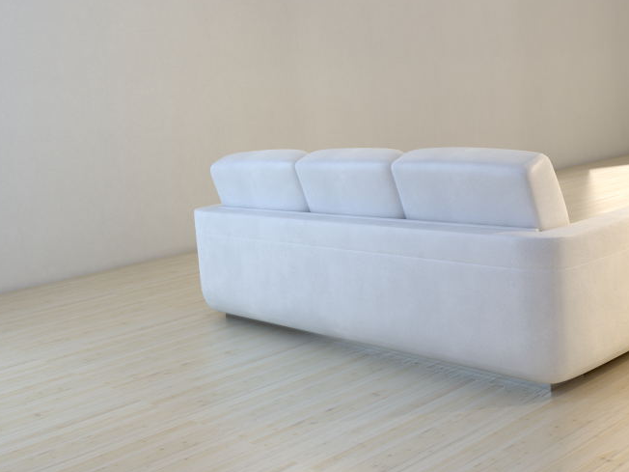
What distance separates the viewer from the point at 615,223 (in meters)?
3.07

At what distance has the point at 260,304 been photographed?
13.3 feet

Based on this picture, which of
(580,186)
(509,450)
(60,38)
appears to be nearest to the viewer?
(509,450)

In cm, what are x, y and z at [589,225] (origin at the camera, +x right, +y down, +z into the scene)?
(96, -4, 301)

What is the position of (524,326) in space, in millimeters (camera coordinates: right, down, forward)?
(719, 310, 2970)

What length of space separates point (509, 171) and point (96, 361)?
79.7 inches

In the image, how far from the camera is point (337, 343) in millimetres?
3836

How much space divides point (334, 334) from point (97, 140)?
113 inches

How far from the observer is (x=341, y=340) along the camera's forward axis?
3.84 meters

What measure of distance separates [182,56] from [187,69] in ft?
0.35

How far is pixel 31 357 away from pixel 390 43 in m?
4.91

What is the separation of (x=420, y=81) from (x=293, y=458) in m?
5.96

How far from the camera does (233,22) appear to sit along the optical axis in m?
6.59

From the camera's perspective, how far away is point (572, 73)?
391 inches

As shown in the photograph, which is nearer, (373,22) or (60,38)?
(60,38)

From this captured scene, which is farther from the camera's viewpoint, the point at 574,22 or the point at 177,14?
the point at 574,22

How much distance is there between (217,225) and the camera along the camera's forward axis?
4192mm

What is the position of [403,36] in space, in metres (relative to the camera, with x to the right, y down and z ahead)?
(0.83, -1.86, 7.93)

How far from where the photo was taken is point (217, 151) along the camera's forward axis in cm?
657

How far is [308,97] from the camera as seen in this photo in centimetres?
717

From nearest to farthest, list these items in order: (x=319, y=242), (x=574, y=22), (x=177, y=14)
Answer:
1. (x=319, y=242)
2. (x=177, y=14)
3. (x=574, y=22)

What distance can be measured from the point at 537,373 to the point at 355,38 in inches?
199
